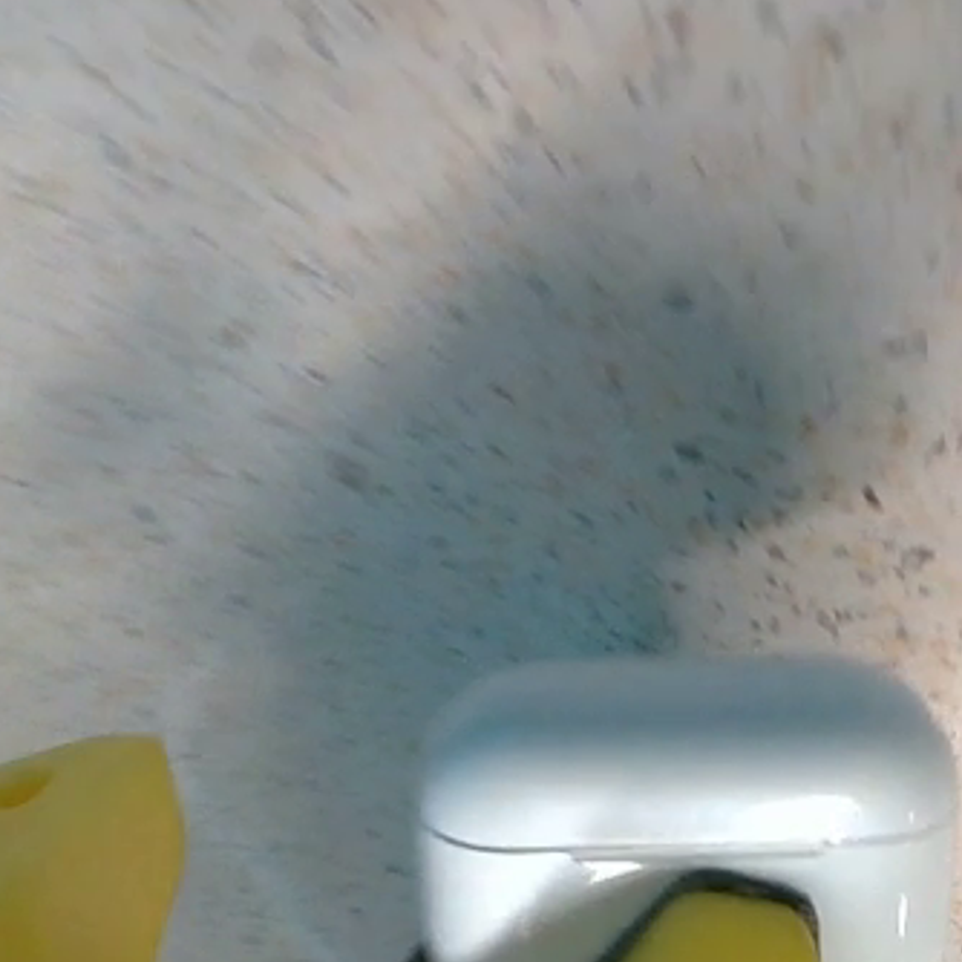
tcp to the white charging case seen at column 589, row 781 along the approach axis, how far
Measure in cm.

1.6 cm

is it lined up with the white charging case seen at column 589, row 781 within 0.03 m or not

yes

